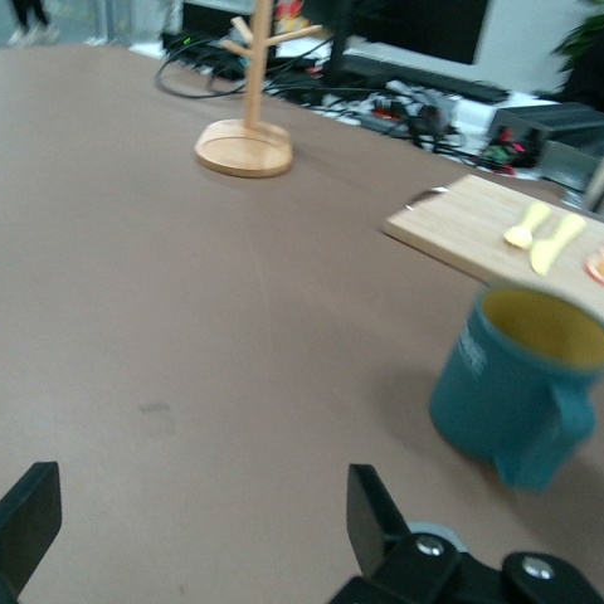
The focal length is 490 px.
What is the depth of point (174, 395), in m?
0.346
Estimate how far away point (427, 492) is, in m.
0.303
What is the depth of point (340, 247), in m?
0.534
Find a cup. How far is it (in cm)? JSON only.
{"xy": [520, 379], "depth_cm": 27.7}
